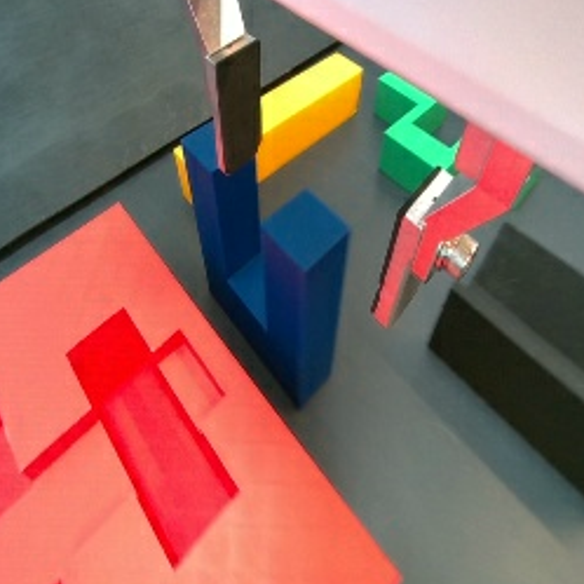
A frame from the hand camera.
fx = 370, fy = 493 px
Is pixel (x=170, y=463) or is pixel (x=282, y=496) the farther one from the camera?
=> pixel (x=170, y=463)
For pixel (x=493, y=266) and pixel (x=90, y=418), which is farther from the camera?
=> pixel (x=493, y=266)
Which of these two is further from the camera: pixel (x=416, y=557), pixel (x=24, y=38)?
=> pixel (x=24, y=38)
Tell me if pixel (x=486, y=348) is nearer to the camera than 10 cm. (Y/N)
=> N.
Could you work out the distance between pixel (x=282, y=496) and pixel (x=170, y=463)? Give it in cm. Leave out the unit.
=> 8.3
